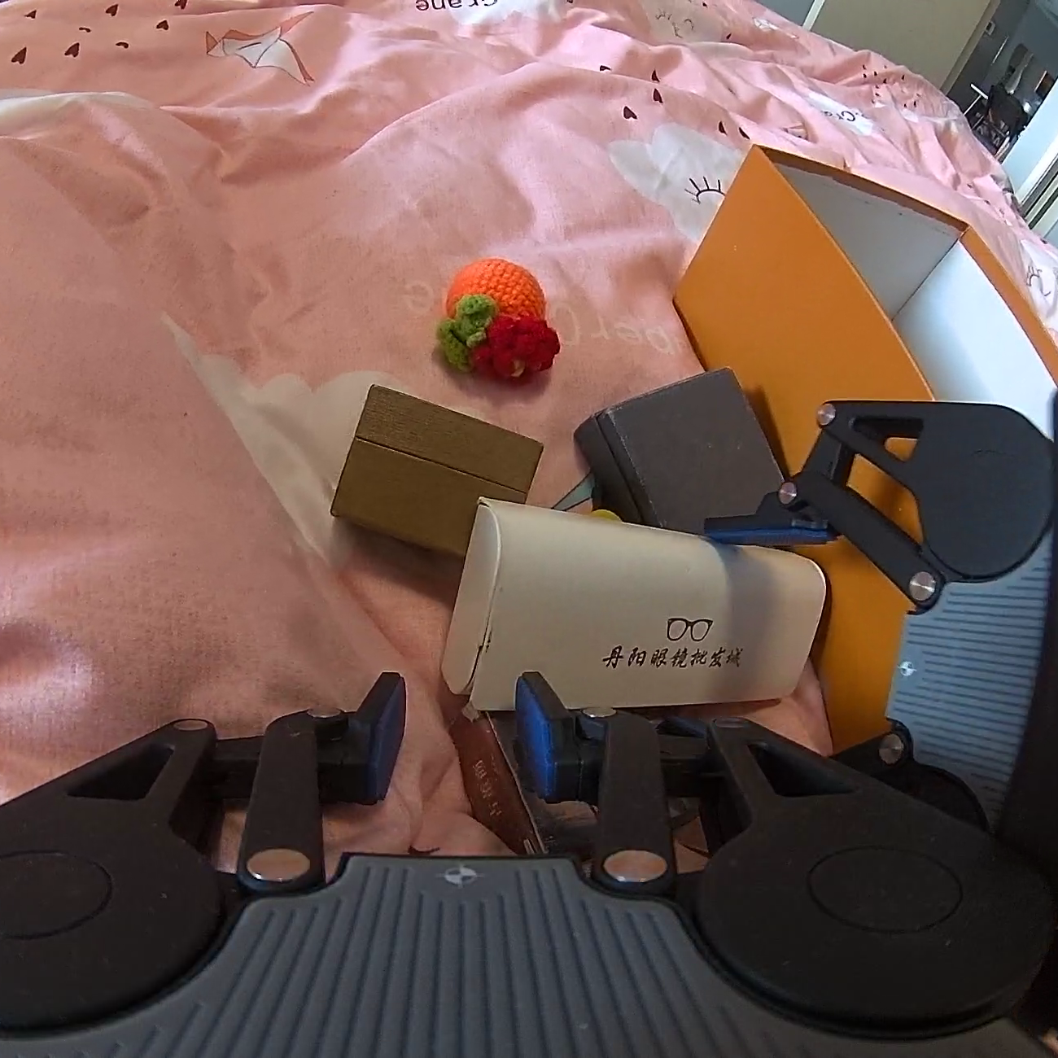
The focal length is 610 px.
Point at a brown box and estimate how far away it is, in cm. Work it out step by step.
Position in the image: (437, 469)
Edge pixels: (413, 544), (458, 413)
Size in the image = √((458 − 413)² + (544 − 413)²) = 139 px
Real size ≈ 4.5 cm
Distance from the camera = focal length × real size ÷ size in the image = 610 × 4.5 ÷ 139 = 19.7 cm
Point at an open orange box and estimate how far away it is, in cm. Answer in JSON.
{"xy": [791, 343], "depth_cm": 23.1}
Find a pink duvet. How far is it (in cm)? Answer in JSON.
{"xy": [148, 391], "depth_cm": 14.7}
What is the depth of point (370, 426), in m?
0.188
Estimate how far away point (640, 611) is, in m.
0.184
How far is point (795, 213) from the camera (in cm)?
20.6
